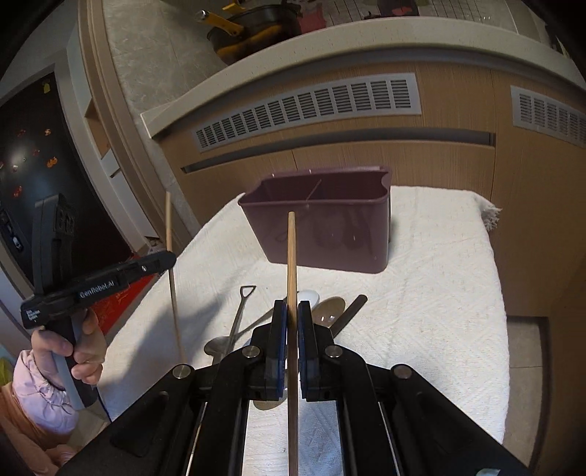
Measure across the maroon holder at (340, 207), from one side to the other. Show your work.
Physical size ≈ 13.2 cm
Opposite edges: (311, 266), (315, 169)
Size in pixels = √((315 - 311)² + (266 - 169)²) = 97 px
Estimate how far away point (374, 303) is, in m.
0.235
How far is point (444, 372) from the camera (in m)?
0.148
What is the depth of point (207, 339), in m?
0.259
